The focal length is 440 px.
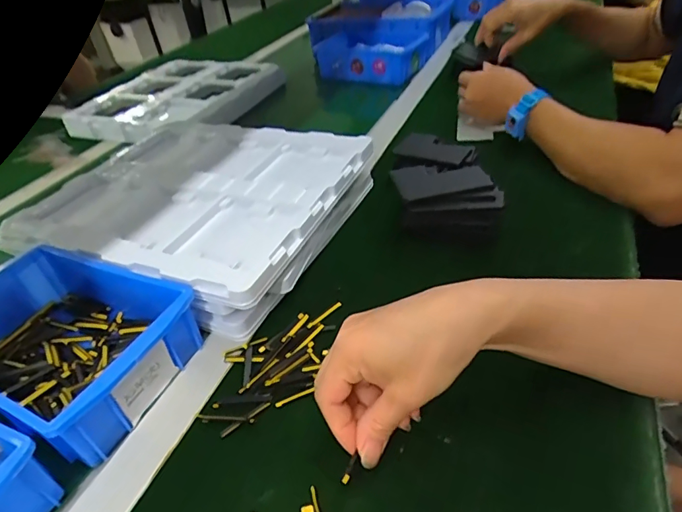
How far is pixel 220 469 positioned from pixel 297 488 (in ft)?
0.181

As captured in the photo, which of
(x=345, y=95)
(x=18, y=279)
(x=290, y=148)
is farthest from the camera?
(x=345, y=95)

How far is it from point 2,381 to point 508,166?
0.565 metres

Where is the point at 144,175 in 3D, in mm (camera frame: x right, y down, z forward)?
(-235, -97, 531)

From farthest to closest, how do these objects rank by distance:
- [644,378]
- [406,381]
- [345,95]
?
[345,95], [644,378], [406,381]

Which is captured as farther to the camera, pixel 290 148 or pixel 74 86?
pixel 74 86

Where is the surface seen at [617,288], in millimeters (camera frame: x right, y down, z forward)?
(182, 21, 292)

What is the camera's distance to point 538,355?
10.94 inches

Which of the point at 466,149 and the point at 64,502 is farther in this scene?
the point at 466,149

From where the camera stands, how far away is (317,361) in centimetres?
35.7

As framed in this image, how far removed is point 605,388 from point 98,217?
0.483m

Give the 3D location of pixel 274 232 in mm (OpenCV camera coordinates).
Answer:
(-62, -22, 410)

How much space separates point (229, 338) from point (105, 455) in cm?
12.1

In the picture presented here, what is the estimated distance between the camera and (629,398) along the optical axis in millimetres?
296

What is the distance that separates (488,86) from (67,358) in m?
0.577

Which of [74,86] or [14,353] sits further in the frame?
[74,86]

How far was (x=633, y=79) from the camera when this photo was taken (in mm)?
999

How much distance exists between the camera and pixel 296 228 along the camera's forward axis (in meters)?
0.405

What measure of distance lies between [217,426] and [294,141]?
0.369 metres

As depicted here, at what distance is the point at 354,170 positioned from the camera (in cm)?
50.8

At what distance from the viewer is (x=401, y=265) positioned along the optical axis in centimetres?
46.5

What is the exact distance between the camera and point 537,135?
0.567m

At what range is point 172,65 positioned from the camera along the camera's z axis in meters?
1.012
